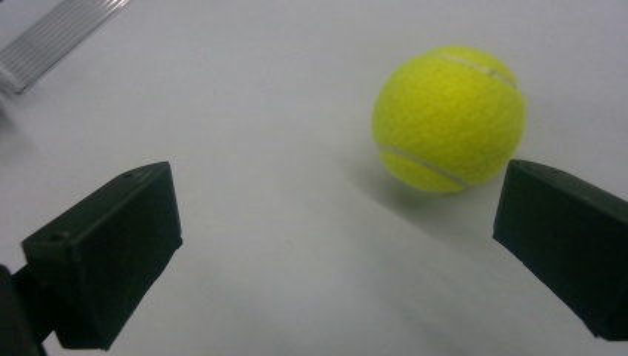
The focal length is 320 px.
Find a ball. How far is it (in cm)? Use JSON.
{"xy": [449, 117], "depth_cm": 12.2}
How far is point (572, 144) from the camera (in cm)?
16.5
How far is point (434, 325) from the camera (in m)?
0.145
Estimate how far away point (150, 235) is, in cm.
7.3
